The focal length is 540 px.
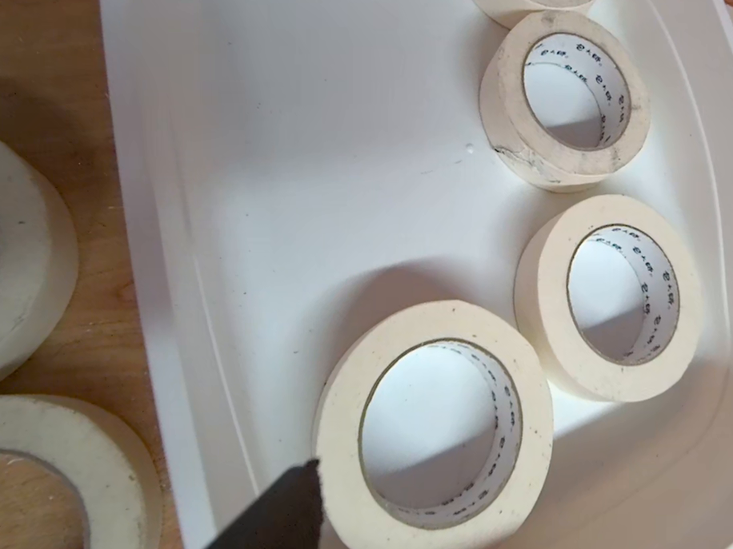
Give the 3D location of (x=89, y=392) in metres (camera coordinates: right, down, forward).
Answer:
(-0.115, 0.046, 0.300)

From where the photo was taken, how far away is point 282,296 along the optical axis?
31.3cm

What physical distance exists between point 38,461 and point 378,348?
0.13 metres

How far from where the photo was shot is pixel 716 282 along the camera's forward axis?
0.33 metres

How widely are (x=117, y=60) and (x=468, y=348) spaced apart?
0.621ft

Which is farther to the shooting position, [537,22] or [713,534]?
[537,22]

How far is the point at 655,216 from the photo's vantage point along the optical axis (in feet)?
1.01

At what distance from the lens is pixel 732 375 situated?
0.31 m

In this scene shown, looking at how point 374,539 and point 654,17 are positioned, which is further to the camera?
point 654,17

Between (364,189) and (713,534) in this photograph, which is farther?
(364,189)

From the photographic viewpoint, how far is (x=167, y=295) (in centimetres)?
21.9

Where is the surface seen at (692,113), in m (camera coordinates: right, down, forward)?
(0.224, -0.102, 0.321)

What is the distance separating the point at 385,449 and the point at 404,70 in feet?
0.69

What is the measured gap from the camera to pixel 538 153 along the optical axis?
30.5 cm

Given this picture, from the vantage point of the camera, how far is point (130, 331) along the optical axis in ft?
1.00

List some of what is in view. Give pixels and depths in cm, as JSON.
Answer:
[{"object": "white storage box", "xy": [298, 54], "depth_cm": 33.5}]

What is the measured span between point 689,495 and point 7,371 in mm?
326

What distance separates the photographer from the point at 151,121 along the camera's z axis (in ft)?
0.78
